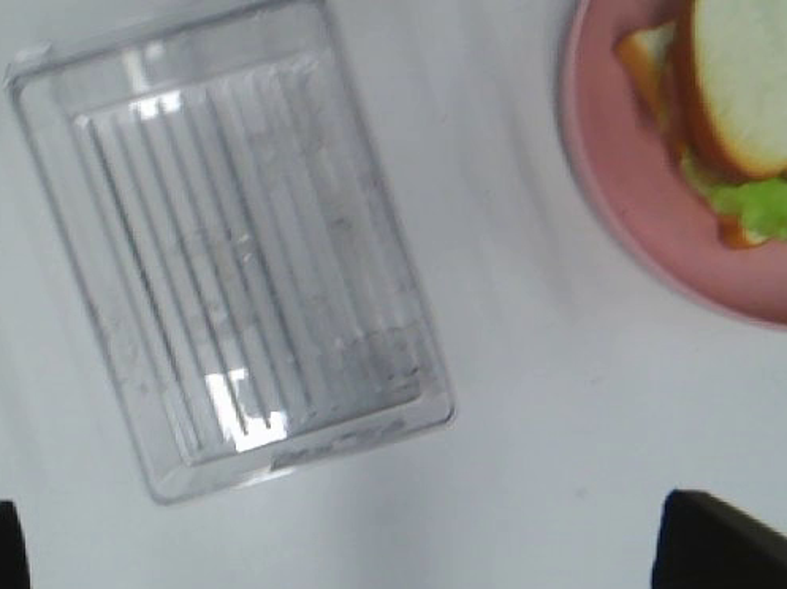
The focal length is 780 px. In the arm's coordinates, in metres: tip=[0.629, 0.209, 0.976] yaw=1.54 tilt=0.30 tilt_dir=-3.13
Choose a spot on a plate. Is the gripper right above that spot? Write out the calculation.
Plate: at (775, 284)
Spot straight below the gripper: (335, 378)
Offset right in the image ≈ 0.199 m
Offset up in the image ≈ 0.048 m
Image right, in the arm's axes = (cos(yaw), sin(yaw)) = (cos(1.54), sin(1.54)) = (0.031, 1.000)
Image up, in the arm's axes = (-sin(yaw), cos(yaw)) = (-1.000, 0.031)
Move = offset right · image right + offset up · image up = 0.199 · (0.031, 1.000) + 0.048 · (-1.000, 0.031) = (-0.042, 0.200) m
New position = tip + move = (0.629, 0.209) + (-0.042, 0.200) = (0.587, 0.409) m
Length of the move = √((-0.042)² + 0.200²) = 0.204 m
Lined up (within 0.02 m)? 0.204 ≥ 0.02, so no
